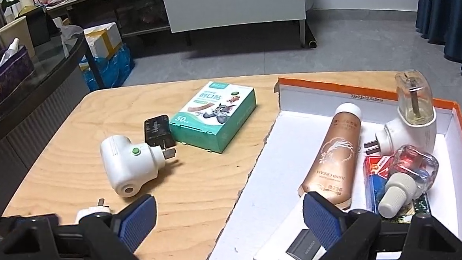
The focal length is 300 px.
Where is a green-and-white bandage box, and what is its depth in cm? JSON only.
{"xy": [208, 122], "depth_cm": 34.6}
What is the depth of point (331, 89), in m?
0.341
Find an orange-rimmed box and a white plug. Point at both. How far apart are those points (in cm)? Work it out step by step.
Orange-rimmed box: at (309, 104), depth ≈ 36.5 cm
White plug: at (132, 164), depth ≈ 29.3 cm
Offset in the image plane ≈ 21.4 cm
Depth offset = 36.5 - 29.3 = 7.2 cm
Distance = √(offset in the image plane² + depth offset²) = √(21.4² + 7.2²) = 22.6 cm
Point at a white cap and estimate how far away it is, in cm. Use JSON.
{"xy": [401, 188], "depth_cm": 21.3}
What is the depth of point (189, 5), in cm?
119.4
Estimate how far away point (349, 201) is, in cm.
25.7
